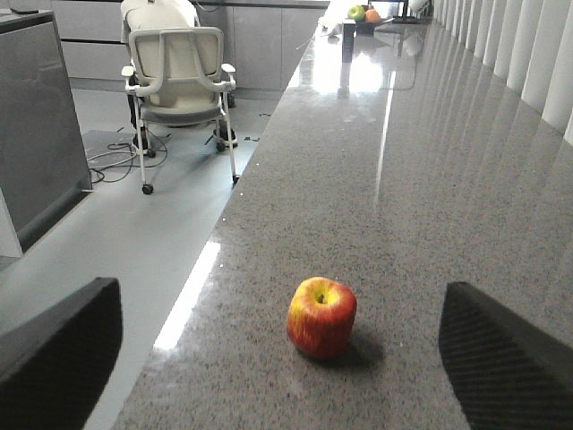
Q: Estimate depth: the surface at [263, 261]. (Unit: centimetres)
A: 58.3
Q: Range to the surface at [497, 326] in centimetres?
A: 9.5
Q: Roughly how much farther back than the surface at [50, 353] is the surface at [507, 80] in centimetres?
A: 130.5
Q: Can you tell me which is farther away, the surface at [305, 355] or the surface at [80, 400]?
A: surface at [305, 355]
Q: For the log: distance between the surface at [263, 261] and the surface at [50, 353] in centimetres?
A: 49.9
